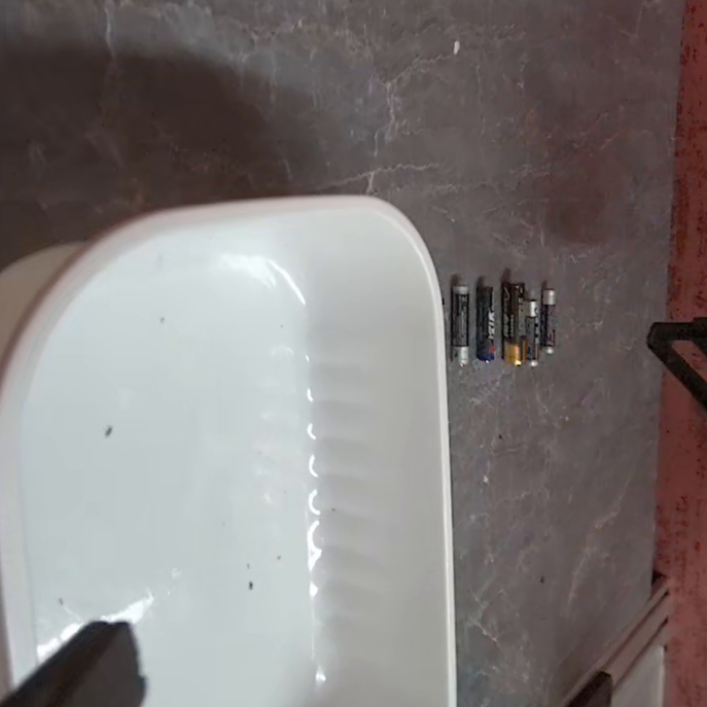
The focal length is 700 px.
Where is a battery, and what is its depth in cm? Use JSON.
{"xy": [463, 320], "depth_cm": 39.9}
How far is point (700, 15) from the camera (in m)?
0.823
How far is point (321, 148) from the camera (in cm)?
30.6
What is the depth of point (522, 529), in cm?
48.8
